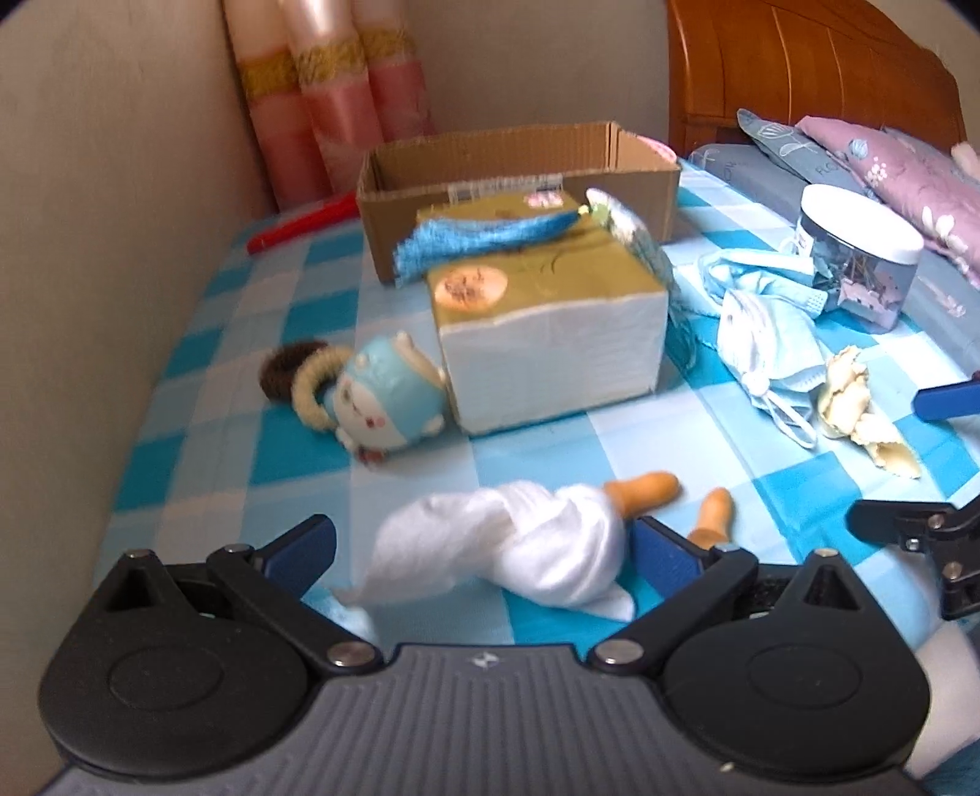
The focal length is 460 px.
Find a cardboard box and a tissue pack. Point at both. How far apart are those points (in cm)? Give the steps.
Cardboard box: pixel (406, 178), depth: about 37.1 cm
Tissue pack: pixel (559, 327), depth: about 17.1 cm
Gap across the image: about 20.4 cm
Depth gap = 37.1 - 17.1 = 20.0 cm
Total distance = sqrt(gap across the image^2 + depth gap^2) = sqrt(20.4^2 + 20.0^2) = 28.6 cm
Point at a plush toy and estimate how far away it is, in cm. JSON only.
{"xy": [386, 399], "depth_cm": 17.7}
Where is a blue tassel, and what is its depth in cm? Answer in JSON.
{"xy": [437, 241], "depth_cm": 20.1}
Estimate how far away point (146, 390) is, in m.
0.261
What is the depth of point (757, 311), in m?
0.197
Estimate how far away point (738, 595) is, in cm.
7.9
